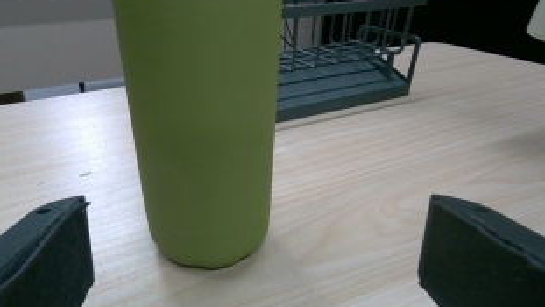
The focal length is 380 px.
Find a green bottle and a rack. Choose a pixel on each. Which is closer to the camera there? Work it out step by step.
Green bottle: pixel (197, 20), depth ≈ 13.8 cm
Rack: pixel (339, 78), depth ≈ 41.4 cm
Depths: 13.8 < 41.4
Answer: green bottle
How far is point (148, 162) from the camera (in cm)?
18.0
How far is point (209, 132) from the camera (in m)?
0.16
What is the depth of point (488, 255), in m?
0.07
